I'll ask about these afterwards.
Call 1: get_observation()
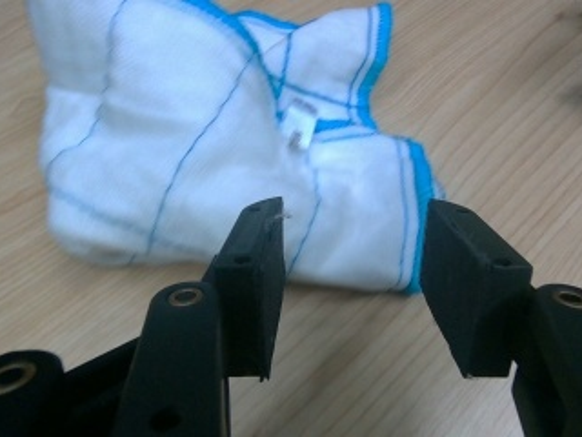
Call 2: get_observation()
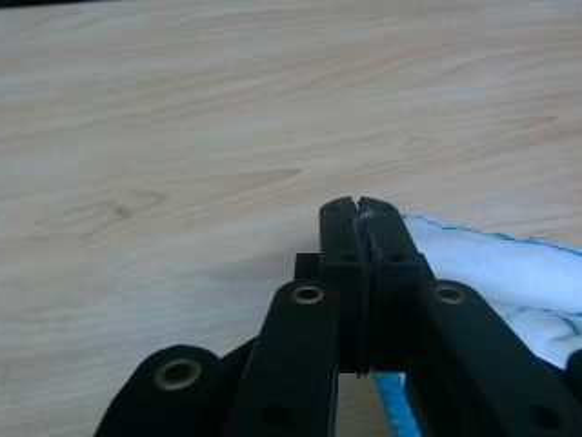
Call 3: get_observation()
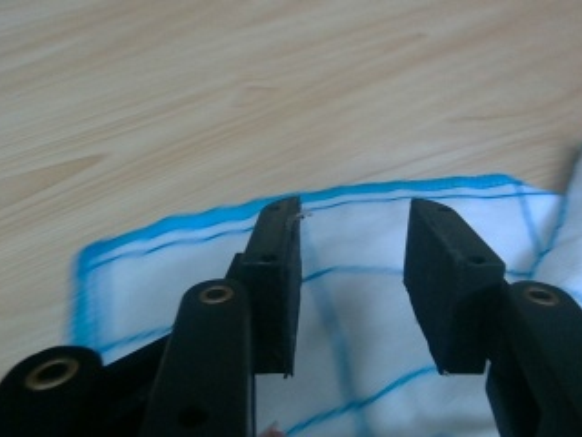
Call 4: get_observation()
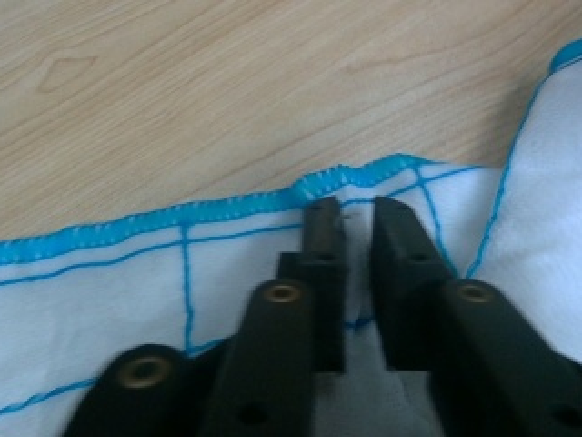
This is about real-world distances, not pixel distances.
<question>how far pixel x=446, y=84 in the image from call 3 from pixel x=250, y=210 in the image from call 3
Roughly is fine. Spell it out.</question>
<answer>twelve centimetres</answer>
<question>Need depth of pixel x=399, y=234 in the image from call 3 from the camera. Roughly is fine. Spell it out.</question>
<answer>sixteen centimetres</answer>
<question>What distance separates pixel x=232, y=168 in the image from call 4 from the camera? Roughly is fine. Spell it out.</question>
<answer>twelve centimetres</answer>
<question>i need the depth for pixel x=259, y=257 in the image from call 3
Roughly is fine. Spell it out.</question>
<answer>eight centimetres</answer>
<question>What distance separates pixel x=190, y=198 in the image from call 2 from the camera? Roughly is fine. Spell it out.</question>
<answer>twenty-one centimetres</answer>
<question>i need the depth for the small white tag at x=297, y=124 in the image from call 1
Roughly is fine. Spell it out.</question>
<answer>seventeen centimetres</answer>
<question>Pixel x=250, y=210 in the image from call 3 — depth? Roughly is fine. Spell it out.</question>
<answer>seventeen centimetres</answer>
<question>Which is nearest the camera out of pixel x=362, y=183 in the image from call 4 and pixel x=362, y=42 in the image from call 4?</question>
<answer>pixel x=362, y=183 in the image from call 4</answer>
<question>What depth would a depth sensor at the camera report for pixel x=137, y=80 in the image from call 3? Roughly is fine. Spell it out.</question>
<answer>twenty centimetres</answer>
